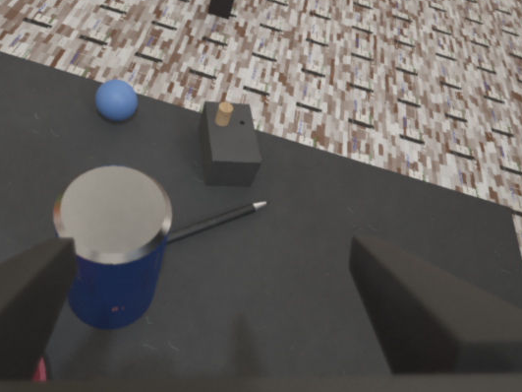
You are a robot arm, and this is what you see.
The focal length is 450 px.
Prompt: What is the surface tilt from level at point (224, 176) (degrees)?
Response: 90

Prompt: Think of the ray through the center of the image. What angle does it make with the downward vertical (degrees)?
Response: 38

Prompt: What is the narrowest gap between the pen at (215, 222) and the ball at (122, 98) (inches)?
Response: 5.0

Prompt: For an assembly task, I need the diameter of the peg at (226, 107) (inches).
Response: 0.5

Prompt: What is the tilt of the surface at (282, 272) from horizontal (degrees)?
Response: 0

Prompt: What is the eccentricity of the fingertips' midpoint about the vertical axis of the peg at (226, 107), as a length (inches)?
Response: 9.5

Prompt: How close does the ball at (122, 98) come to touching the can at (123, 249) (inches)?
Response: 5.2

